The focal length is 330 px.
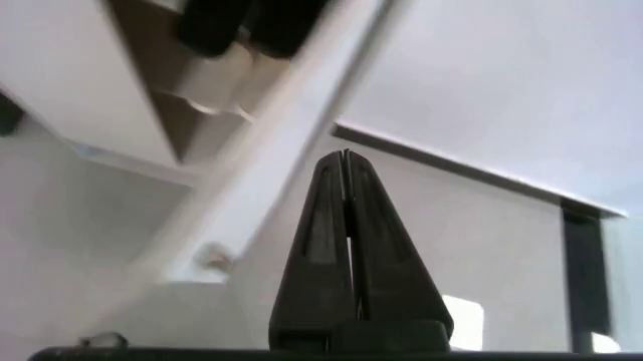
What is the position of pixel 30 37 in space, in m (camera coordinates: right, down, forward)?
(-0.389, -0.192, 0.436)

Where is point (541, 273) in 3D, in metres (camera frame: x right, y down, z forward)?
(0.739, 0.312, 1.078)

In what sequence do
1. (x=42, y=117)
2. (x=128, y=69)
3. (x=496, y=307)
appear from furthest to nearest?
1. (x=496, y=307)
2. (x=42, y=117)
3. (x=128, y=69)

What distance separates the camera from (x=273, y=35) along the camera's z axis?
1.357 ft

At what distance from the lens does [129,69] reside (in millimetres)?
458

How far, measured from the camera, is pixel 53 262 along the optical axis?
814 millimetres

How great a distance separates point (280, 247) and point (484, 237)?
666mm

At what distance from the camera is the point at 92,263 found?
0.829 metres

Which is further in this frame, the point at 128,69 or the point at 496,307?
the point at 496,307

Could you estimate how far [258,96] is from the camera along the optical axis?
0.629 metres

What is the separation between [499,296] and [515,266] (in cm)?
11.8

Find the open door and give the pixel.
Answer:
(251, 201)

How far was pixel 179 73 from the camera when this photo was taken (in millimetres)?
628

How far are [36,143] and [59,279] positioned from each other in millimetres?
369

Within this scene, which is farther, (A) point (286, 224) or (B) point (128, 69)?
(A) point (286, 224)

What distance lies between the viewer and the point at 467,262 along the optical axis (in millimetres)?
1036

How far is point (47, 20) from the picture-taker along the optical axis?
399 mm

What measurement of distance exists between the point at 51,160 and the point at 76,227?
196mm
